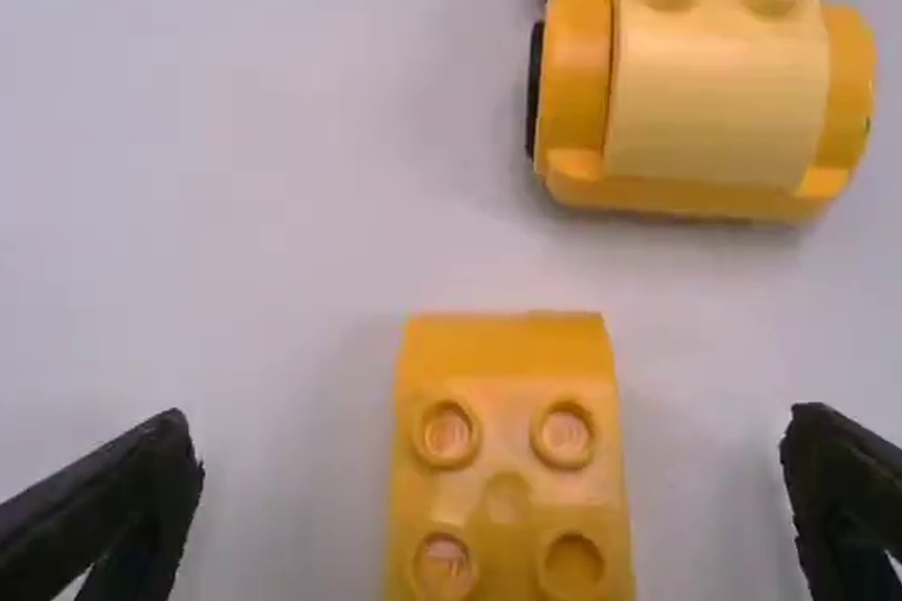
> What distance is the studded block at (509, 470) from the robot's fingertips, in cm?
0.8 centimeters
